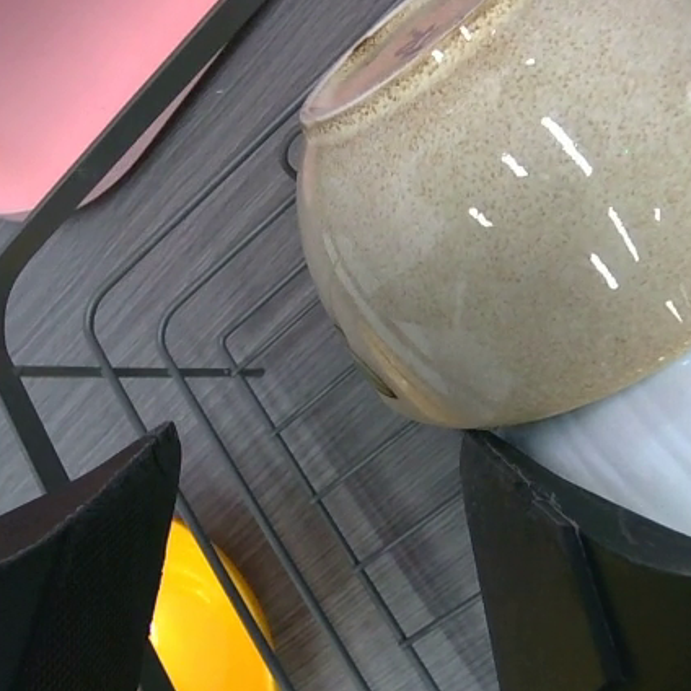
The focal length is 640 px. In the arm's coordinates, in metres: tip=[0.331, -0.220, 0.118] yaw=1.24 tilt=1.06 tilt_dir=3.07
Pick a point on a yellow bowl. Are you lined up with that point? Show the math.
Yellow bowl: pixel (227, 688)
Going straight down, the gripper lands at: (439, 444)
Error right in the picture ≈ -0.084 m
Error up in the picture ≈ -0.097 m
Picture right, in the arm's axes = (cos(yaw), sin(yaw)) = (cos(1.24), sin(1.24)) = (0.325, 0.946)
Picture up, in the arm's axes = (-sin(yaw), cos(yaw)) = (-0.946, 0.325)
Move = error right × picture right + error up × picture up = -0.084 × (0.325, 0.946) + (-0.097) × (-0.946, 0.325) = (0.064, -0.111) m
Goal = tip + move = (0.331, -0.220) + (0.064, -0.111) = (0.395, -0.331) m
Length of the move = √(0.064² + (-0.111)²) = 0.128 m
Lined up (within 0.02 m)? 0.128 ≥ 0.02, so no
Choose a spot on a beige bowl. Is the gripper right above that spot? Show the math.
Beige bowl: pixel (563, 167)
Going straight down, the gripper lands at: (439, 444)
Error right in the picture ≈ 0.057 m
Error up in the picture ≈ 0.043 m
Picture right, in the arm's axes = (cos(yaw), sin(yaw)) = (cos(1.24), sin(1.24)) = (0.325, 0.946)
Picture up, in the arm's axes = (-sin(yaw), cos(yaw)) = (-0.946, 0.325)
Move = error right × picture right + error up × picture up = 0.057 × (0.325, 0.946) + 0.043 × (-0.946, 0.325) = (-0.022, 0.068) m
Goal = tip + move = (0.331, -0.220) + (-0.022, 0.068) = (0.309, -0.152) m
Length of the move = √((-0.022)² + 0.068²) = 0.071 m
Lined up (within 0.02 m)? 0.071 ≥ 0.02, so no
